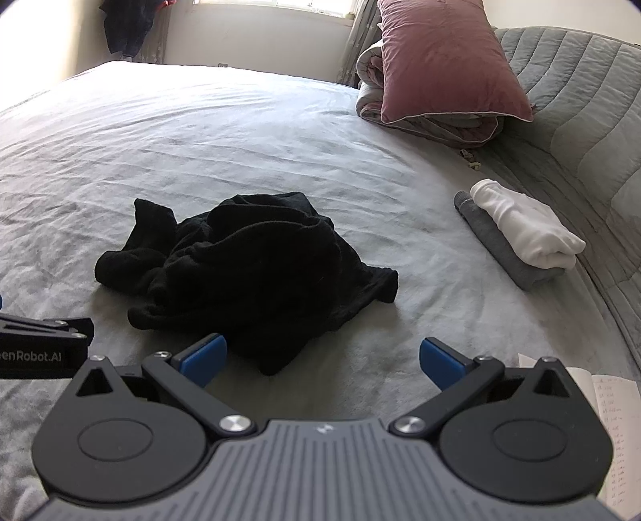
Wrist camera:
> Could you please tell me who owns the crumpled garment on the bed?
I can't tell from the photo who owns it.
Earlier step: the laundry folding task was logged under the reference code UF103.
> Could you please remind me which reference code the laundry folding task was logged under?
The task was logged under the reference code UF103.
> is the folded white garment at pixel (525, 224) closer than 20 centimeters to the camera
no
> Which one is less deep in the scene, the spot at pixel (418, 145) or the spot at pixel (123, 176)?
The spot at pixel (123, 176) is in front.
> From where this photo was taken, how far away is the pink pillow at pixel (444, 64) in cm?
Looks like 57.1 centimeters.
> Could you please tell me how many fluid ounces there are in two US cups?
16 US fluid ounces
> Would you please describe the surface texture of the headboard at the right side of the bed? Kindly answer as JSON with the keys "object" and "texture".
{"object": "headboard", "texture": "quilted"}
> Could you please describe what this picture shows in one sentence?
A robotic gripper faces a bed with a crumpled black garment in the middle, two folded items near the padded headboard, and a pink pillow resting on a rolled-up blanket.
